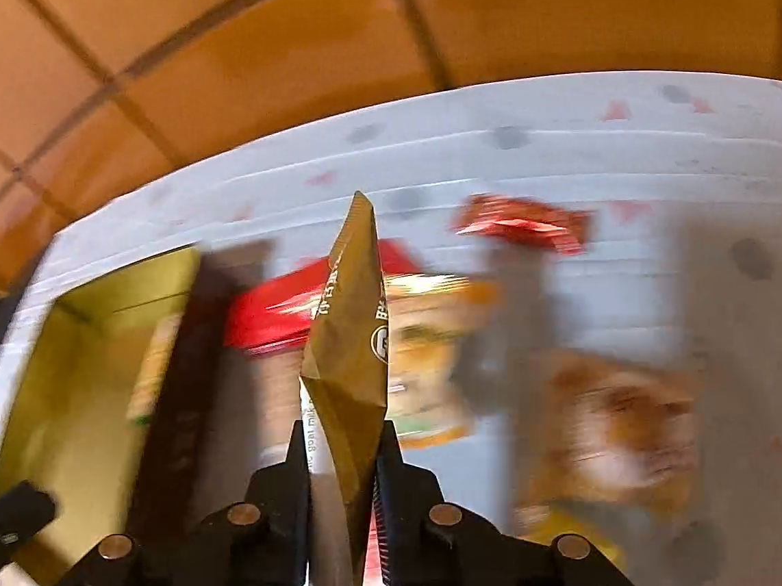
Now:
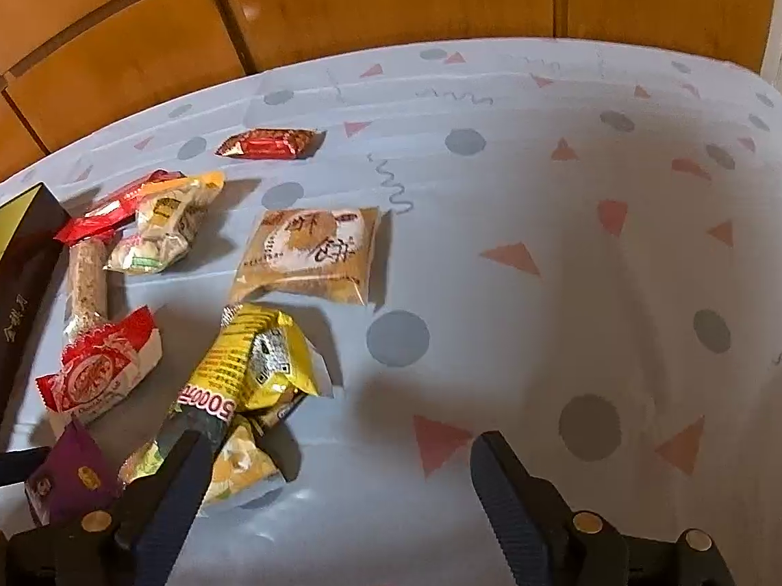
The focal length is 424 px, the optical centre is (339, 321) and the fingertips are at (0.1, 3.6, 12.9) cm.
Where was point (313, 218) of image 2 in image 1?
[636, 400]
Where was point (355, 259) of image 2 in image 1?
[685, 472]
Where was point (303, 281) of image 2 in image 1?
[628, 499]
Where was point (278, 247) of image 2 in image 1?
[591, 437]
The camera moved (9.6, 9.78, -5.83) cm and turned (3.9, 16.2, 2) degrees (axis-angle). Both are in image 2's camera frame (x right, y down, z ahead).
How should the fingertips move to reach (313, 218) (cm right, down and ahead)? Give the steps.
Same point in image 1: (636, 400)
Lens distortion: large, but it mostly cancels out here
Corrected for the turn = (636, 400) rotated by (-3.9, -16.2, -2) degrees = (489, 410)
Shift in y = 410 − 218 = 192 px
Pixels from centre = 410 − 321 = 89 px
Depth = (focal length × move down − pixels from centre × move ahead) / shift = (424 × 9.78 − 89 × (-5.83)) / 192 = (4146.72 − (-518.87)) / 192 = 4665.59 / 192 = 24.3 cm
Right of the camera = (x − centre x) × depth / focal length = (313 − 339) × 24.3 / 424 = -1.5 cm
Down from the camera = (y − centre y) × depth / focal length = (218 − 321) × 24.3 / 424 = -5.9 cm
From the fingertips = (right, down, depth) − fingertips = (-1.5, -5.9, 24.3) − (0.1, 3.6, 12.9) = (-1.6, -9.5, 11.4) cm
Is that point where the fingertips would close? no
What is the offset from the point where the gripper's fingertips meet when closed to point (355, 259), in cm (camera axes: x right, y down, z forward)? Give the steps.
Same point in image 1: (685, 472)
Lens distortion: too large to triangulate
Depth ≈ 21.0 cm
Right of the camera = (x − centre x) × depth / focal length = (355 − 339) × 21.0 / 424 = 0.8 cm
Down from the camera = (y − centre y) × depth / focal length = (259 − 321) × 21.0 / 424 = -3.1 cm
From the fingertips = (right, down, depth) − fingertips = (0.8, -3.1, 21.0) − (0.1, 3.6, 12.9) = (0.7, -6.7, 8.1) cm
Is that point where the fingertips would close? no
